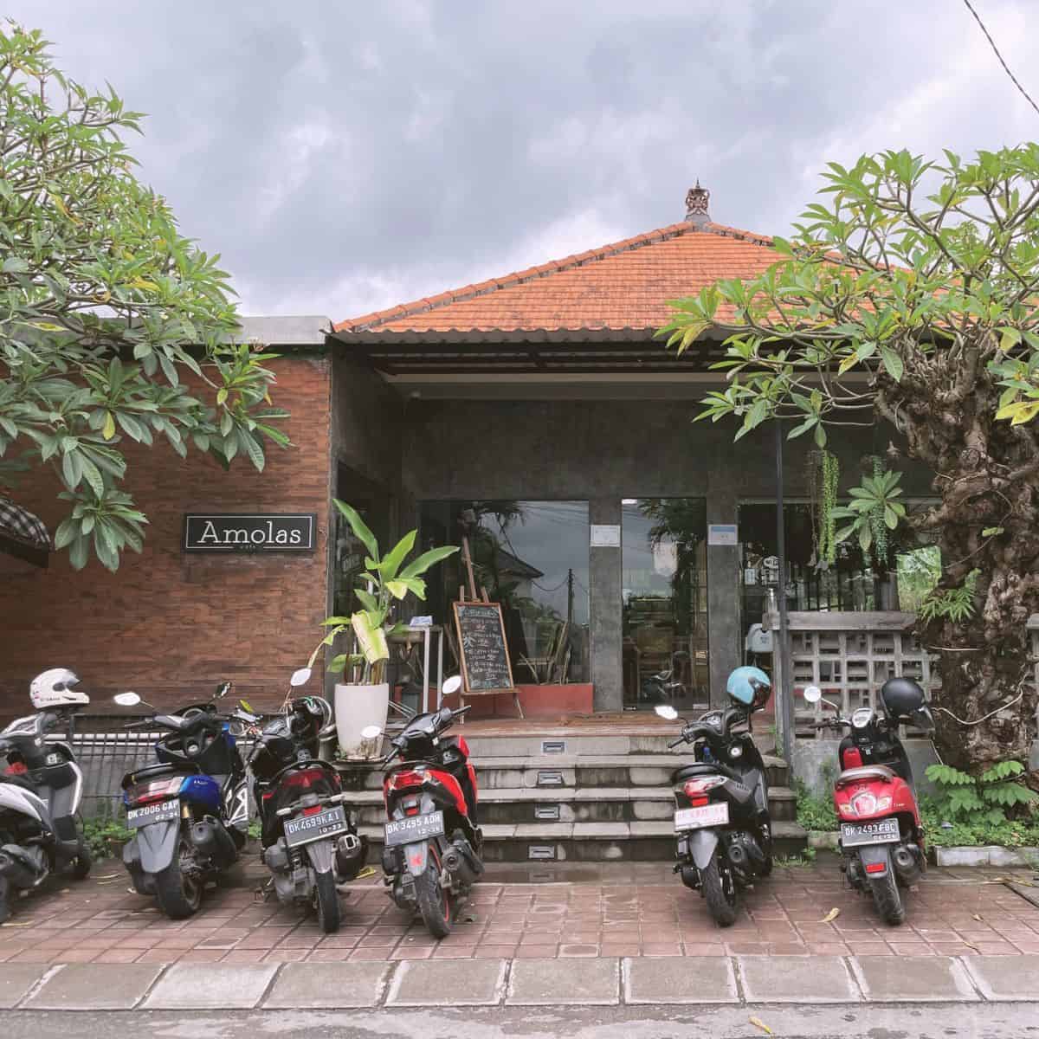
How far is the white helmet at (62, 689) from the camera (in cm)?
564.5
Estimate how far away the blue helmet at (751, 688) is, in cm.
518.4
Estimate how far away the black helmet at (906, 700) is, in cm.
518.0
